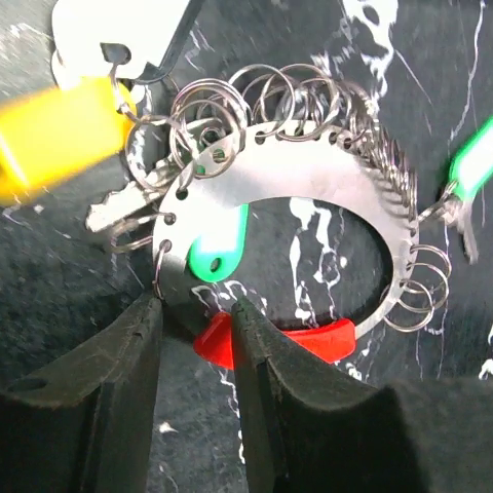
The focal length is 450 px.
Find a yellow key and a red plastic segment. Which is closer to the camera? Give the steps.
Yellow key: pixel (29, 141), depth ≈ 11.4 cm
Red plastic segment: pixel (329, 341), depth ≈ 18.3 cm
Compare the depths: 11.4 < 18.3
Closer: yellow key
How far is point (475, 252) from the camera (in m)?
0.23
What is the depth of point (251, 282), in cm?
16.7
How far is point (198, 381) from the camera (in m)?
0.17
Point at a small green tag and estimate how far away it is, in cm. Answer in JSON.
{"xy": [480, 158], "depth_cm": 20.3}
